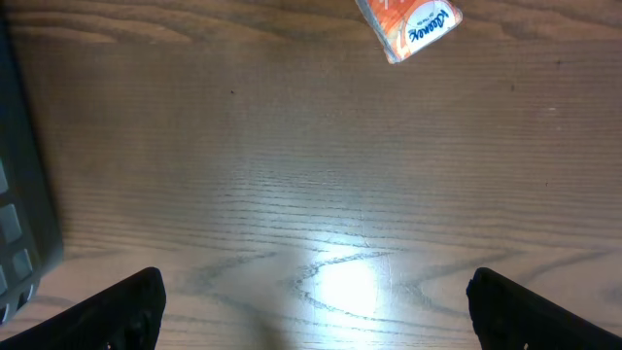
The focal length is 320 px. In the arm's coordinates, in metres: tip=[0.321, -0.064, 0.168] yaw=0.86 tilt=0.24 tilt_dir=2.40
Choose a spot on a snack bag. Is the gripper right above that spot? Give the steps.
Snack bag: pixel (409, 22)
Spot straight below the gripper: (311, 170)
Offset right in the image ≈ 0.065 m
Offset up in the image ≈ 0.108 m
Image right, in the arm's axes = (cos(yaw), sin(yaw)) = (cos(0.86), sin(0.86)) = (0.652, 0.758)
Image up, in the arm's axes = (-sin(yaw), cos(yaw)) = (-0.758, 0.652)
Move = offset right × image right + offset up × image up = 0.065 × (0.652, 0.758) + 0.108 × (-0.758, 0.652) = (-0.039, 0.120) m
Goal = tip + move = (0.321, -0.064) + (-0.039, 0.120) = (0.282, 0.056) m
Length of the move = √((-0.039)² + 0.120²) = 0.126 m
Lined up (within 0.02 m)? 0.126 ≥ 0.02, so no
